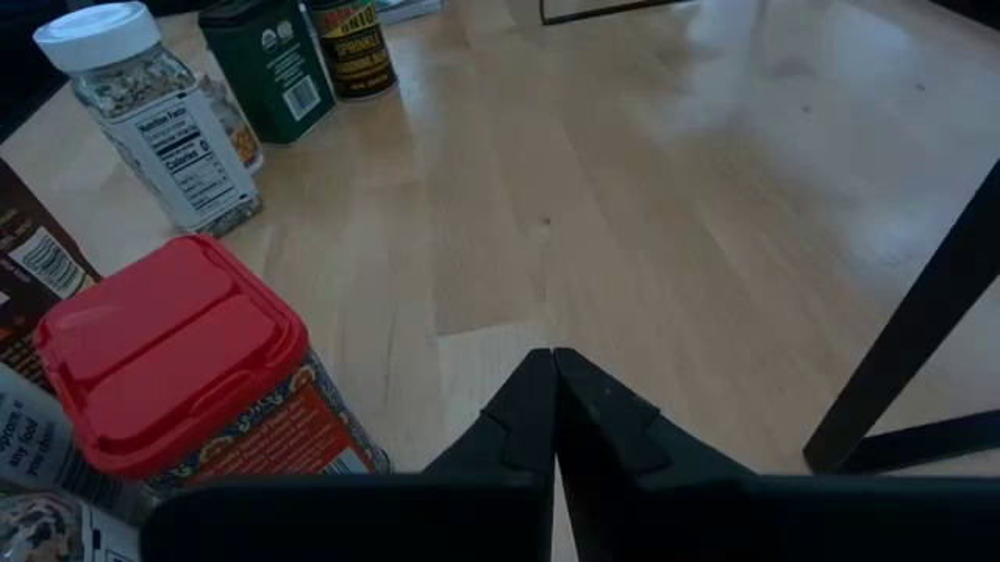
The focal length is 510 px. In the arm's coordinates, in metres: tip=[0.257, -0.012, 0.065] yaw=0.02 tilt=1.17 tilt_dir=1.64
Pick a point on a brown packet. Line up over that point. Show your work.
Brown packet: at (47, 272)
Spot straight below the gripper: (564, 511)
Gap right in the image ≈ -0.193 m
Gap up in the image ≈ 0.078 m
Image right, in the arm's axes = (cos(yaw), sin(yaw)) = (cos(0.02), sin(0.02)) = (1.000, 0.020)
Image up, in the arm's axes = (-sin(yaw), cos(yaw)) = (-0.020, 1.000)
Move = gap right × image right + gap up × image up = -0.193 × (1.000, 0.020) + 0.078 × (-0.020, 1.000) = (-0.195, 0.074) m
Target = tip + move = (0.257, -0.012) + (-0.195, 0.074) = (0.062, 0.062) m
Distance to move = √((-0.195)² + 0.074²) = 0.209 m
Lined up to begin with (within 0.02 m)? 0.209 ≥ 0.02, so no
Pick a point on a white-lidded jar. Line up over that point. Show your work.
White-lidded jar: at (136, 91)
Spot straight below the gripper: (564, 511)
Gap right in the image ≈ -0.172 m
Gap up in the image ≈ 0.151 m
Image right, in the arm's axes = (cos(yaw), sin(yaw)) = (cos(0.02), sin(0.02)) = (1.000, 0.020)
Image up, in the arm's axes = (-sin(yaw), cos(yaw)) = (-0.020, 1.000)
Move = gap right × image right + gap up × image up = -0.172 × (1.000, 0.020) + 0.151 × (-0.020, 1.000) = (-0.175, 0.148) m
Target = tip + move = (0.257, -0.012) + (-0.175, 0.148) = (0.082, 0.136) m
Distance to move = √((-0.175)² + 0.148²) = 0.229 m
Lined up to begin with (within 0.02 m)? 0.229 ≥ 0.02, so no
